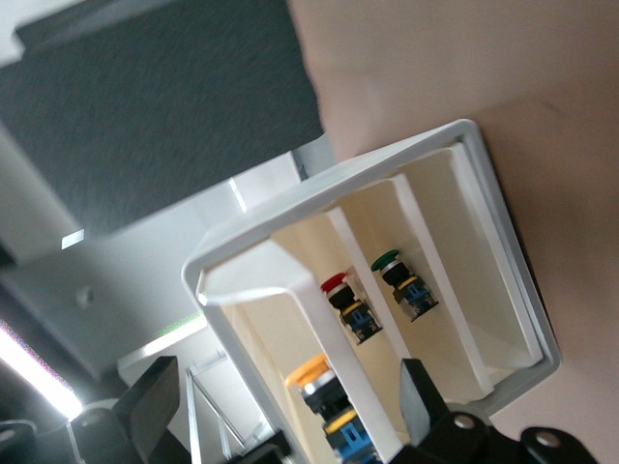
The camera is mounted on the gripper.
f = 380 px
What depth does the camera see the cabinet @ (464, 135) at? [centimetres] Number only.
34.2
Which of these is closer to the viewer: point (393, 136) or point (570, 356)?
point (570, 356)
Depth of point (334, 229) from the viewer? [centimetres] Number only.
33.6
Give me the range from the camera to point (439, 321). [centimetres] Number only.
41.9
